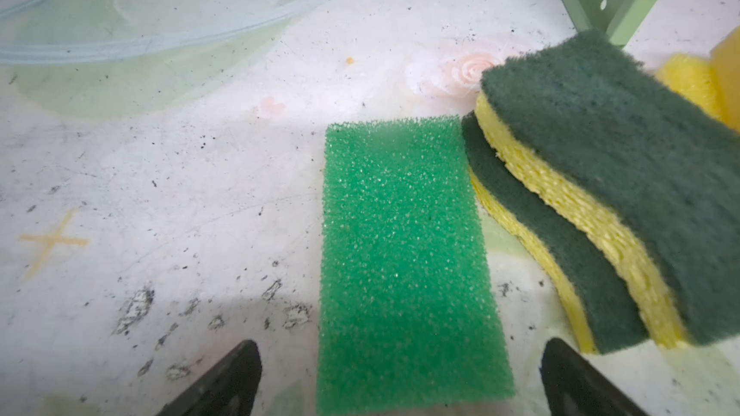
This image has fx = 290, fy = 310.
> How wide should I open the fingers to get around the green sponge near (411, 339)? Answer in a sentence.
A grasp on the green sponge near (411, 339) requires a jaw opening of about 6.5 cm.
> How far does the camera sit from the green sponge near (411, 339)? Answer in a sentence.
From the viewpoint of this photo, the green sponge near (411, 339) is 10.3 cm away.
